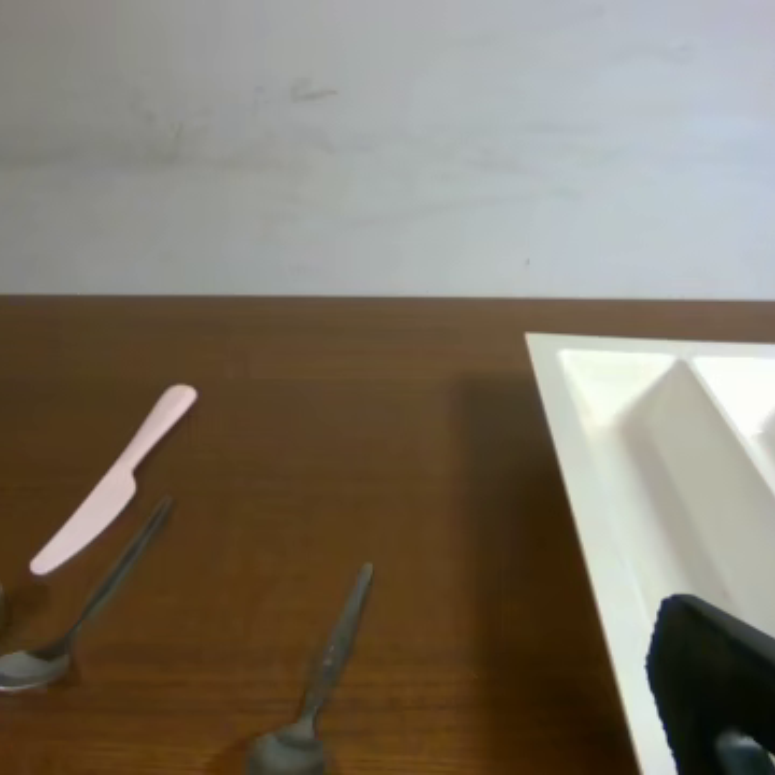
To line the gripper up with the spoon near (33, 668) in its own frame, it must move 6.0 inches down.
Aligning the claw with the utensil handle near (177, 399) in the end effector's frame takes 3.8 inches left and 5.3 inches down.
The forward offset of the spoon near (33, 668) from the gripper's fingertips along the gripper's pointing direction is 5.1 inches.
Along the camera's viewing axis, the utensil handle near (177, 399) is 18.1 inches out.
